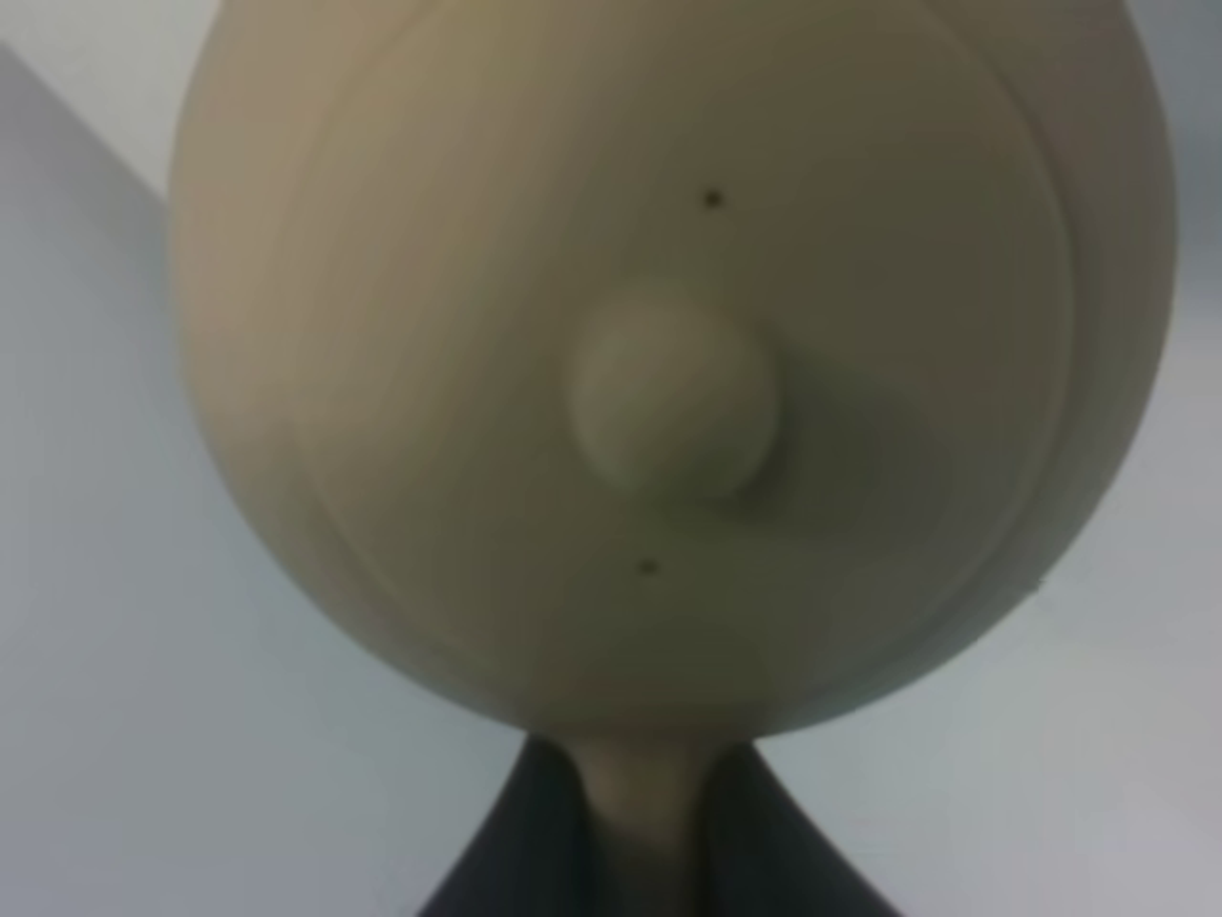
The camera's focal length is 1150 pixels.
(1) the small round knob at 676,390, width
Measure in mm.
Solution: 15 millimeters
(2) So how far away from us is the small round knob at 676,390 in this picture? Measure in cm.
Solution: 8.4 centimeters
